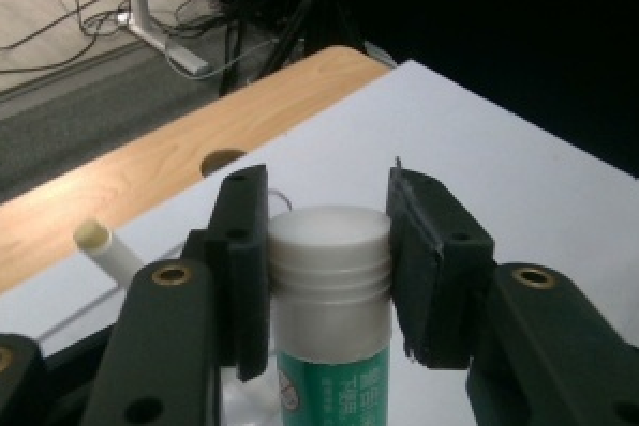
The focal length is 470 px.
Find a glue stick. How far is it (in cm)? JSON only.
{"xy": [329, 253], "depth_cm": 9.5}
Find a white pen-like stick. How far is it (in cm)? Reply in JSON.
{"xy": [97, 242], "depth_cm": 16.4}
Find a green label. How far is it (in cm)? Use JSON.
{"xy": [331, 394], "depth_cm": 10.0}
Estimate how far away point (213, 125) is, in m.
0.450
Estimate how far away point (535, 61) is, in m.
0.971
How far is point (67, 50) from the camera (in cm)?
162.2
